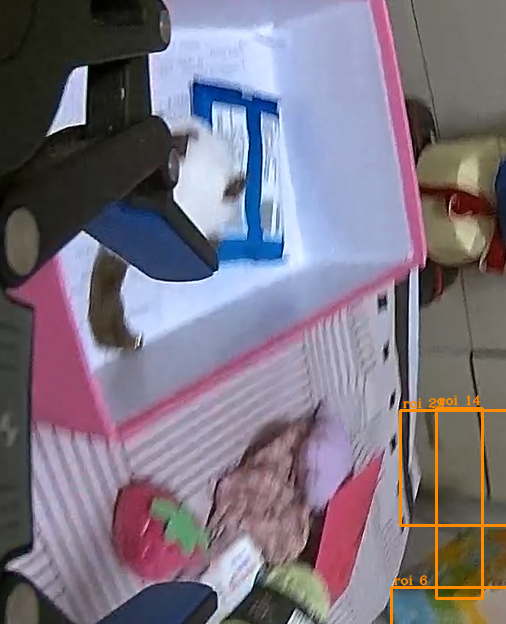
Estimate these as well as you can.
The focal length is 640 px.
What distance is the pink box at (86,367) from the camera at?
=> Along the camera's viewing axis, the pink box at (86,367) is 9.6 inches out.
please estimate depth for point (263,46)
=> From the viewpoint of this photo, point (263,46) is 18.5 inches away.
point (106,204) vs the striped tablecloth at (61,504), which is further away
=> Of point (106,204) and the striped tablecloth at (61,504), the one sitting further away is the striped tablecloth at (61,504).
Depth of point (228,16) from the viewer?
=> The photo places point (228,16) at a depth of 16.0 inches.
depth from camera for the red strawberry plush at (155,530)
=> Seen from the camera, the red strawberry plush at (155,530) lies at a depth of 14.4 inches.
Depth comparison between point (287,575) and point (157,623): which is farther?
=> Of point (287,575) and point (157,623), the camera is farther from point (287,575).
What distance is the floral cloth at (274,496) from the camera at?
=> The photo places the floral cloth at (274,496) at a depth of 17.4 inches.
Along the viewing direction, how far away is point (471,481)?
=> The distance from the camera to point (471,481) is 50.4 inches.
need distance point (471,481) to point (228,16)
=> The straight-line distance between point (471,481) and point (228,16) is 45.2 inches.
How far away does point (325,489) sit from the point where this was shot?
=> The distance between the lens and point (325,489) is 17.8 inches.
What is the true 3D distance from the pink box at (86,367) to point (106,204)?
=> The real-world distance between the pink box at (86,367) and point (106,204) is approximately 6.5 inches.
